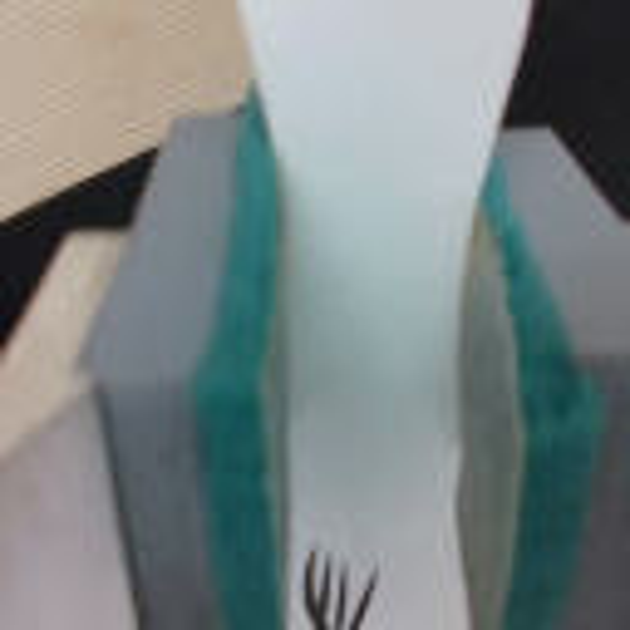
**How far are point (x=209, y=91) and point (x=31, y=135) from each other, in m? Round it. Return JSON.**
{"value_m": 0.05}

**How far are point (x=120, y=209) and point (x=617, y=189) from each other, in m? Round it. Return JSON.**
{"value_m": 0.15}

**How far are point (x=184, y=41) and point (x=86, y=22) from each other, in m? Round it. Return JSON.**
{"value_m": 0.03}

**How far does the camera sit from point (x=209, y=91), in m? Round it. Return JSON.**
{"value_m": 0.17}

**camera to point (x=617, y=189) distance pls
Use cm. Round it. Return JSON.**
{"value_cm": 18}

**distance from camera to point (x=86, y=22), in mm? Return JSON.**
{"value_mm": 169}

